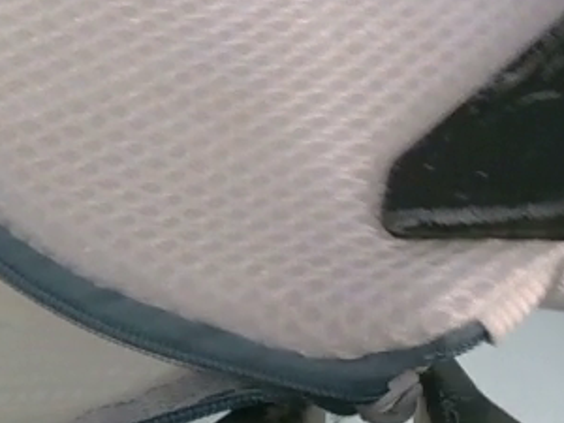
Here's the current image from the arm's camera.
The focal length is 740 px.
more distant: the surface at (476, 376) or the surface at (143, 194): surface at (476, 376)
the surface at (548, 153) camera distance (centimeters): 9.6
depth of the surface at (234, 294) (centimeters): 10.7
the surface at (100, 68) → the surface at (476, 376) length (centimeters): 18.5
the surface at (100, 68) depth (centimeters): 11.5
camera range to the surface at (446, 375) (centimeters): 11.5
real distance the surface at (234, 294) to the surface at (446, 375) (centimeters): 3.7
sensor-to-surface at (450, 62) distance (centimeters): 11.3
